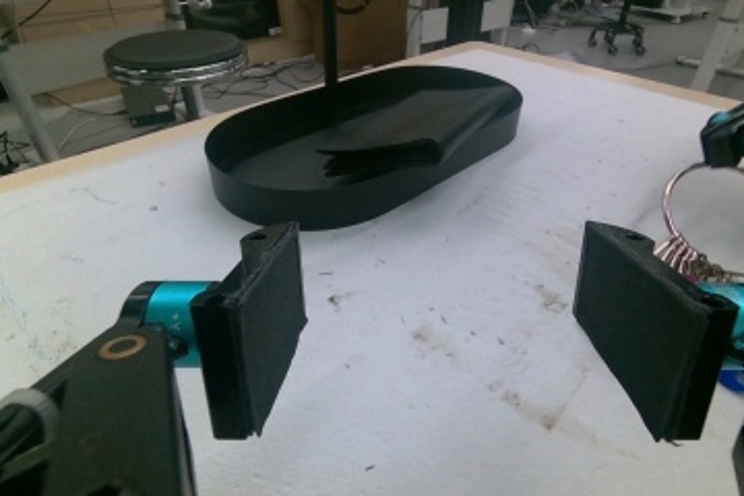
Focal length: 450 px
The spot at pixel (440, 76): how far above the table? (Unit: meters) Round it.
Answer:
0.02 m
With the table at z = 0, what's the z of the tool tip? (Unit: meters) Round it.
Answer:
0.09 m
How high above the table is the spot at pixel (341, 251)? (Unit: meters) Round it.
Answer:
0.00 m
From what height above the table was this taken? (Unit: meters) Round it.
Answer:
0.17 m
